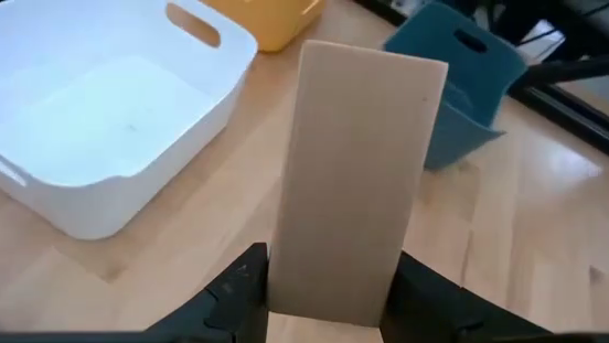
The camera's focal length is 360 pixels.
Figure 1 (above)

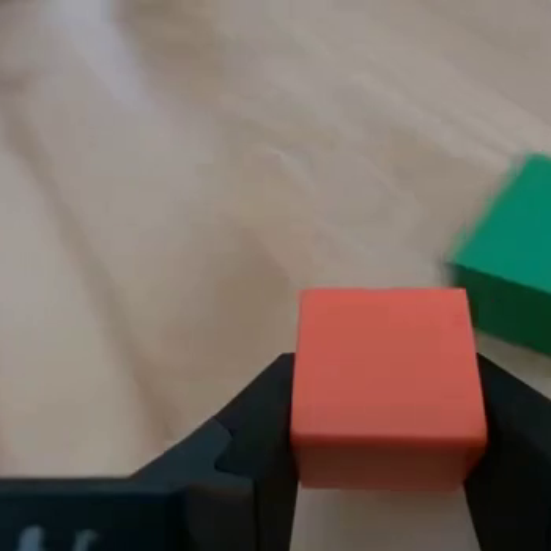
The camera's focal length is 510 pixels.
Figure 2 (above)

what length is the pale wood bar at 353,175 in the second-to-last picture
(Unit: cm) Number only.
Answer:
6.4
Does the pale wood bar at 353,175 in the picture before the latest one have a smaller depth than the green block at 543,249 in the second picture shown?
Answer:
yes
